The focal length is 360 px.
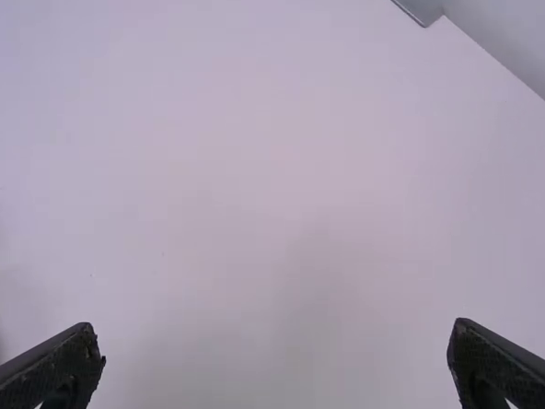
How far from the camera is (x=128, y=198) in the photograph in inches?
7.90

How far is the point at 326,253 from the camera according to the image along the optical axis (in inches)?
8.37

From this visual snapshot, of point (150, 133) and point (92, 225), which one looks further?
point (150, 133)

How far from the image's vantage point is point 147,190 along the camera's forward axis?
20.5cm

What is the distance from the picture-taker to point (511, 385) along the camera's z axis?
0.070 m

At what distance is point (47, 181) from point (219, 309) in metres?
0.117

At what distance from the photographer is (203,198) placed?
0.688 feet

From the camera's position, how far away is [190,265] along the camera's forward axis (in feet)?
0.638

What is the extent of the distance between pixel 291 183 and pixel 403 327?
0.107 m

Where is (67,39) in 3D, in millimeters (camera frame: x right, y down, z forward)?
(-131, -106, 229)

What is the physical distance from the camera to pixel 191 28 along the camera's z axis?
25.3 cm

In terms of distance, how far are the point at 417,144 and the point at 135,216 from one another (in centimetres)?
19.4

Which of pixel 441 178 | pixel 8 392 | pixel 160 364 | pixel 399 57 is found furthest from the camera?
pixel 399 57

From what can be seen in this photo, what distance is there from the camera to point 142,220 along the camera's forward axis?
198 mm

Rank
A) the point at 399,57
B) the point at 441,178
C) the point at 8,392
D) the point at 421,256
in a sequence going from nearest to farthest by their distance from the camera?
1. the point at 8,392
2. the point at 421,256
3. the point at 441,178
4. the point at 399,57

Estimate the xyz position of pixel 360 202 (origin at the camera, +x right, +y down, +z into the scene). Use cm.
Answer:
(5.6, -0.1, 23.0)

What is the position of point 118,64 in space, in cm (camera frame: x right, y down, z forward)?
(-9.9, -9.0, 23.0)

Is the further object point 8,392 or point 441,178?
point 441,178

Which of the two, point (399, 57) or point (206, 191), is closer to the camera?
point (206, 191)

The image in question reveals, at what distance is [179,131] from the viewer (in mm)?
222

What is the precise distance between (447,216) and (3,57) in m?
0.296

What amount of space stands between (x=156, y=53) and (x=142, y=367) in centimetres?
19.1

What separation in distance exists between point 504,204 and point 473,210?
0.092ft
